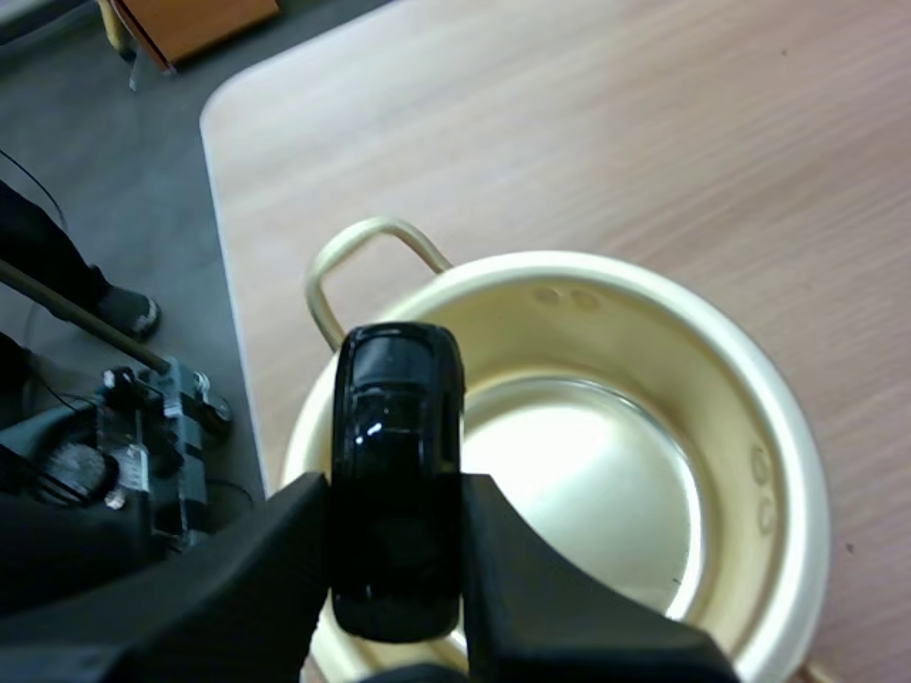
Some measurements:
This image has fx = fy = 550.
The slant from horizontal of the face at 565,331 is 72 degrees.
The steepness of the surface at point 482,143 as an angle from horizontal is 0 degrees.
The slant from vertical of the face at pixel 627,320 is 17 degrees.
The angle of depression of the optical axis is 59 degrees.
